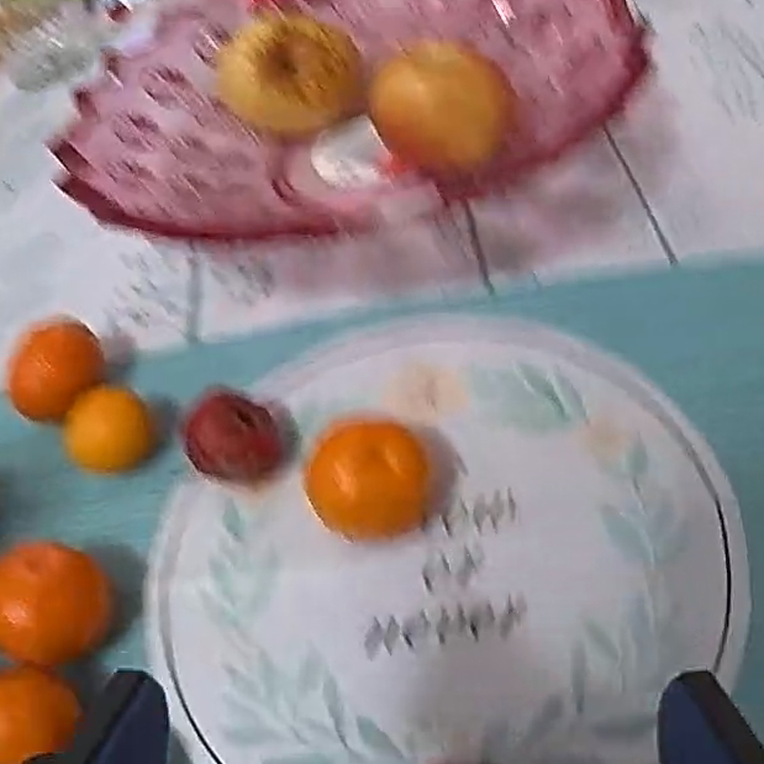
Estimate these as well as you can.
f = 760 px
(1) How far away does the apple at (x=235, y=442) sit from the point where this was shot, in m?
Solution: That's 0.250 m.
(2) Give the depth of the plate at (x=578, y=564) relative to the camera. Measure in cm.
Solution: Depth: 23.8 cm.
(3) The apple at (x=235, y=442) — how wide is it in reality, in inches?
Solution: Around 1.5 in across.
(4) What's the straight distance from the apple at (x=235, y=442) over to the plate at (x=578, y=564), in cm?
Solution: Around 12.1 cm, point to point.
